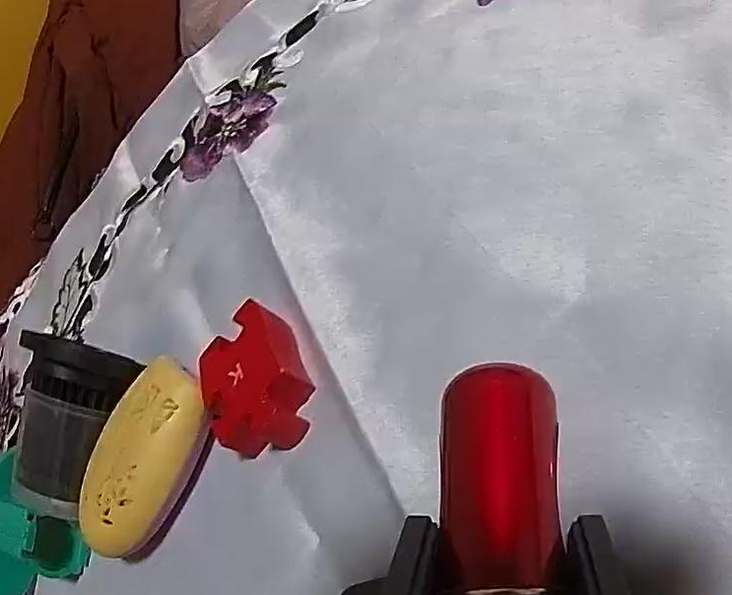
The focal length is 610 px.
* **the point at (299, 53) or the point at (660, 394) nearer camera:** The point at (660, 394)
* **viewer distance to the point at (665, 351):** 121 millimeters
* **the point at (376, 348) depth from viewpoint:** 172 millimeters
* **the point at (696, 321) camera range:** 119 millimeters
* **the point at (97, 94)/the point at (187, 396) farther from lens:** The point at (97, 94)
